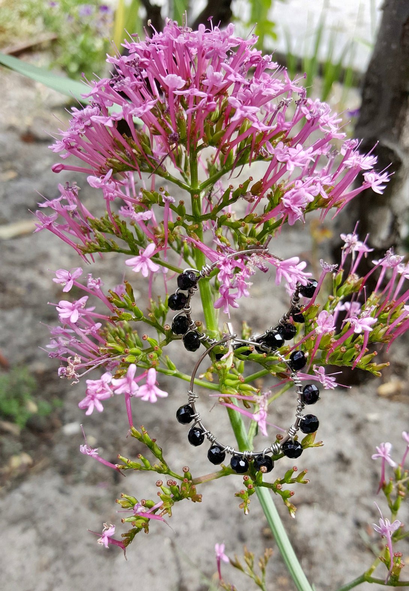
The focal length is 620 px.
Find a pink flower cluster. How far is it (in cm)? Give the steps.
Position in the image: (215, 118)
Opposite edges: (72, 108), (373, 158)
Size in pixels = sqrt((373 - 72)^2 + (158 - 108)^2) = 305 px
Physical size ≈ 6.3 cm
Depth = focal length * physical size / size in pixels = 620 * 6.3 / 305 = 12.8 cm
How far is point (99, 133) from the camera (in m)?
0.131
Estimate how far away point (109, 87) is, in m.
0.128
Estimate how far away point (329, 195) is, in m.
0.135
